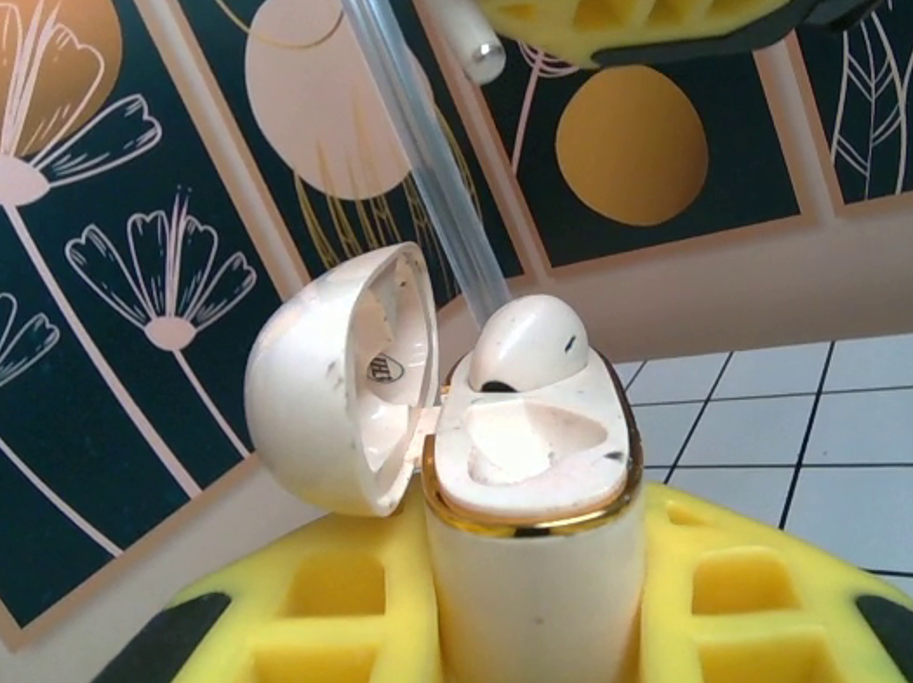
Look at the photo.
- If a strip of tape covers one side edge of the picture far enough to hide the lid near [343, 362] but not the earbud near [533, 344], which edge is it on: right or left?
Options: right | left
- left
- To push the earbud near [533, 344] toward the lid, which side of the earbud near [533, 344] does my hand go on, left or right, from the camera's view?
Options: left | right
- right
